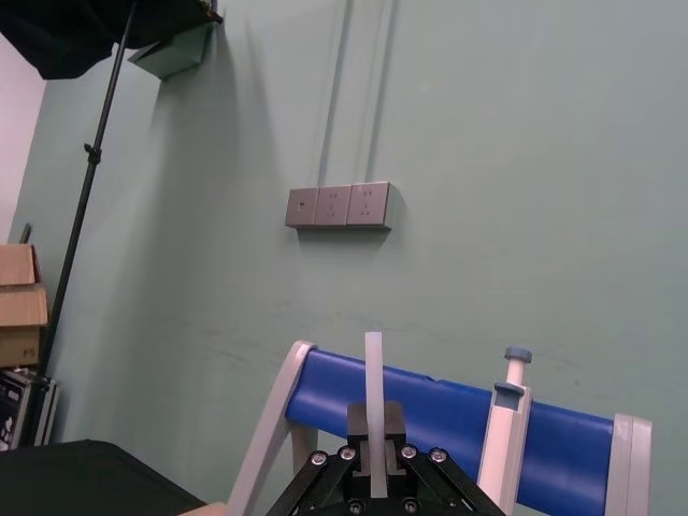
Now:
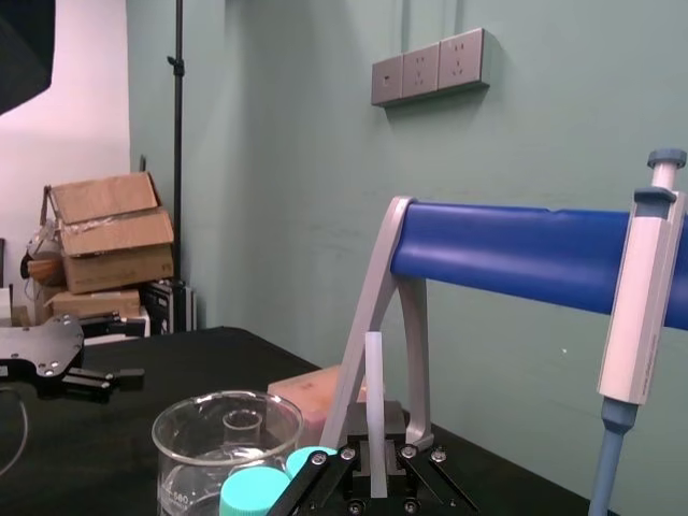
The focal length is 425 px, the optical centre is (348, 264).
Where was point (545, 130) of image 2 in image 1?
[434, 276]
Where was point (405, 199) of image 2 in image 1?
[307, 345]
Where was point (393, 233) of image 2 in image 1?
[292, 378]
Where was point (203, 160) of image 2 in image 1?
[101, 243]
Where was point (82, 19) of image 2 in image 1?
out of view
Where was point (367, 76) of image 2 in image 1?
[283, 199]
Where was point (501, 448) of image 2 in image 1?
out of view
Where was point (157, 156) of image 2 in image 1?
[46, 230]
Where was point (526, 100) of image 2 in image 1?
[420, 248]
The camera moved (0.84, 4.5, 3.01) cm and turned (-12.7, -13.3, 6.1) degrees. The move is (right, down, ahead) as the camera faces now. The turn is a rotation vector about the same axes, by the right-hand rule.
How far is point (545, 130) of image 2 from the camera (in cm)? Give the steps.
Match in image 1: (434, 276)
Lens distortion: small
With the camera's turn undone = (434, 276) rotated by (12.7, 13.3, -6.1) degrees = (543, 162)
Shift in y = 162 - 130 = 32 px
Pixels from centre = 162 - 264 = -102 px
Depth = (focal length * move down - pixels from centre * move ahead) / shift = (425 * 4.5 - (-102) * 3.01) / 32 = (1912.5 - (-307.02)) / 32 = 2219.52 / 32 = 69.4 cm
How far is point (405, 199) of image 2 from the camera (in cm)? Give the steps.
Match in image 1: (307, 345)
Lens distortion: small
With the camera's turn undone = (307, 345) rotated by (12.7, 13.3, -6.1) degrees = (410, 248)
Shift in y = 248 - 199 = 49 px
Pixels from centre = 248 - 264 = -16 px
Depth = (focal length * move down - pixels from centre * move ahead) / shift = (425 * 4.5 - (-16) * 3.01) / 49 = (1912.5 - (-48.16)) / 49 = 1960.66 / 49 = 40.0 cm
